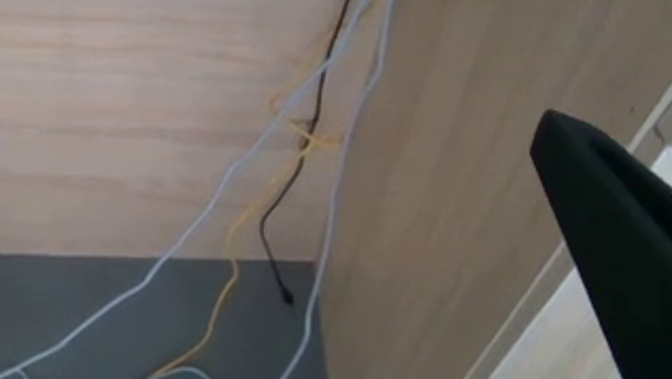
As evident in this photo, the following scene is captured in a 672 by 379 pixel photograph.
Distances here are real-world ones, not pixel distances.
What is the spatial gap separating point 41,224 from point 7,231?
63 mm

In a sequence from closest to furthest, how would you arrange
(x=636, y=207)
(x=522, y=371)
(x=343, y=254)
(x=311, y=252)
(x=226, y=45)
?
(x=636, y=207) → (x=522, y=371) → (x=226, y=45) → (x=343, y=254) → (x=311, y=252)

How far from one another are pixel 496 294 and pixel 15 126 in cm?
73.1

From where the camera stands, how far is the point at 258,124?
1.059 meters

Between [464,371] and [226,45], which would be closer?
[464,371]

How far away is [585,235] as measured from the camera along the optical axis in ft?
0.409

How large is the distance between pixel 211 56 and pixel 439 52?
33.3 centimetres

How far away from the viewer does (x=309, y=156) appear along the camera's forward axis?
3.676 ft

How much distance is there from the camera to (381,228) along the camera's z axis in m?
0.949

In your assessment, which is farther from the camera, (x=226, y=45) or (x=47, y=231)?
(x=47, y=231)

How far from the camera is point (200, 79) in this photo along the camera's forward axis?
3.220 feet

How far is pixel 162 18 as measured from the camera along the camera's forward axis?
2.950 feet

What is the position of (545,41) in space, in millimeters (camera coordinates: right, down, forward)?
(158, -114, 573)

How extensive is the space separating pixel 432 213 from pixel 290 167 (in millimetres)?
399

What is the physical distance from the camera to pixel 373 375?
3.172ft

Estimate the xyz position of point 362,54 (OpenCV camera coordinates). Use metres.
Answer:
(0.035, -0.184, 0.981)

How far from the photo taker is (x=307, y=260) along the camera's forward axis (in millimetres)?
1317

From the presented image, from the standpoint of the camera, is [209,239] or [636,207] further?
[209,239]

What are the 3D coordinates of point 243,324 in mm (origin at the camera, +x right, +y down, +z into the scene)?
(-159, 234, 1226)

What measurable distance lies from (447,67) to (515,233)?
21.3 centimetres

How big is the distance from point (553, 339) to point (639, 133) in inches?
8.14

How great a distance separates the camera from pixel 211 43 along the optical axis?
0.939 m

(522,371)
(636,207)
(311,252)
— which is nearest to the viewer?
(636,207)
